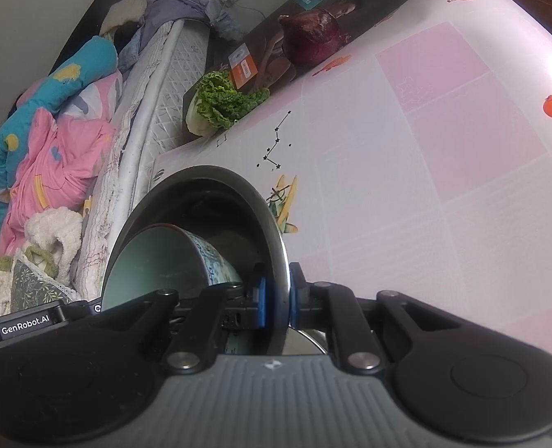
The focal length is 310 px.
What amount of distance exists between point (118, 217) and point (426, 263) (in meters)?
0.581

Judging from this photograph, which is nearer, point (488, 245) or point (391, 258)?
point (488, 245)

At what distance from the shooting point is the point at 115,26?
1.144 m

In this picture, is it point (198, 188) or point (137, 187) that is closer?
point (198, 188)

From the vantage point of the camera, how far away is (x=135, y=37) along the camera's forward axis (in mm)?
1065

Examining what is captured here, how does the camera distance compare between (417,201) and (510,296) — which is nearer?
(510,296)

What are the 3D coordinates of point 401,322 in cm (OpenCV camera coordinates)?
(3.2, 2.6, 7.3)

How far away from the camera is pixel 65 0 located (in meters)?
1.065

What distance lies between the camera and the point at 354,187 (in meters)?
0.266

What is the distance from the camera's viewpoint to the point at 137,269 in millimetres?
182

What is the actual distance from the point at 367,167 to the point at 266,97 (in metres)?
0.272

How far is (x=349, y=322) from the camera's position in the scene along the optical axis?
0.076 m

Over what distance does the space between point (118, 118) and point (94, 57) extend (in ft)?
1.031

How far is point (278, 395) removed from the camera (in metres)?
0.049

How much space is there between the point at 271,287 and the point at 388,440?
8.5 cm

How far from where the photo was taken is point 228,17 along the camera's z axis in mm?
1239

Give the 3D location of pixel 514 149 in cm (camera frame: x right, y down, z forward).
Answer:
(18.1, -5.2, 17.6)
